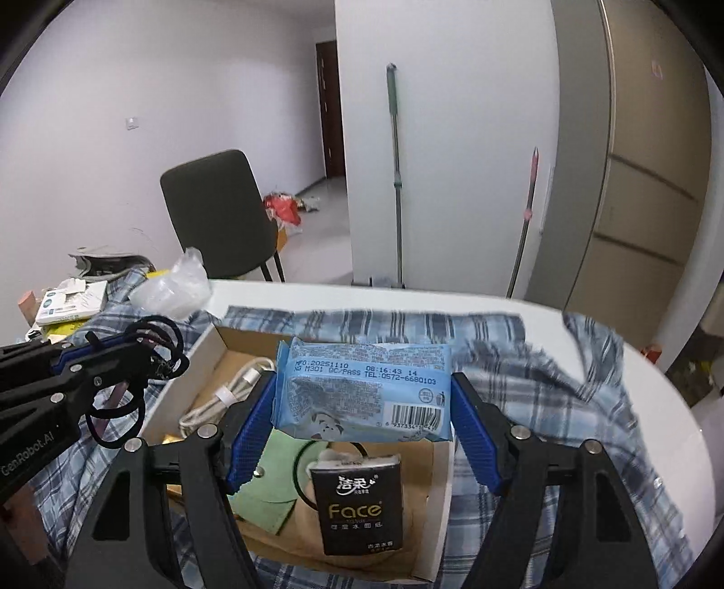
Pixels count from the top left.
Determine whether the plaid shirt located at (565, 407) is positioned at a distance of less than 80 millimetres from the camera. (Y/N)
N.
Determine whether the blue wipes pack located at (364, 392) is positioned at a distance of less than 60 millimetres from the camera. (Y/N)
N.
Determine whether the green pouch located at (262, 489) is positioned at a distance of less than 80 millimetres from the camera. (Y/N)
N.
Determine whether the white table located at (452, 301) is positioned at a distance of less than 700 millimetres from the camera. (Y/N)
Y.
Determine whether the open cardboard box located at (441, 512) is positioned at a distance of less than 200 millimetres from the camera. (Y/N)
Y.
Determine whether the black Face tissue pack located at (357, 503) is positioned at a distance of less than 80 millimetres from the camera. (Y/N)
N.
